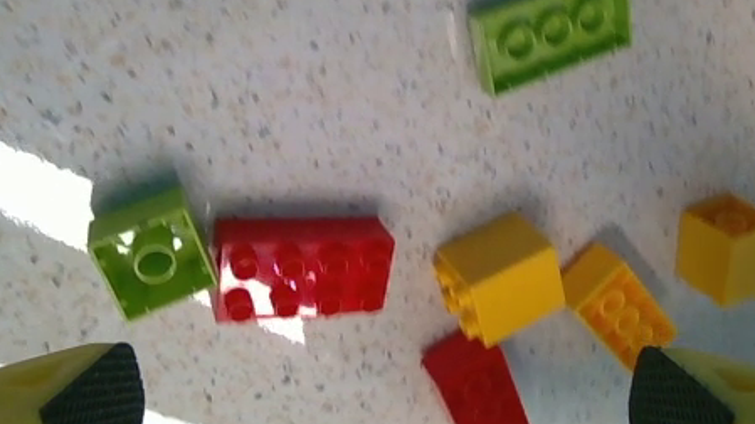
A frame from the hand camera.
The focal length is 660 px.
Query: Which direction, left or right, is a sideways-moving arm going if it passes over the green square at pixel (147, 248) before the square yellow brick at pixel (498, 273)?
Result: Right
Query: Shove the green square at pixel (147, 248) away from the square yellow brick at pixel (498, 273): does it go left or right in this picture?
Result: Left
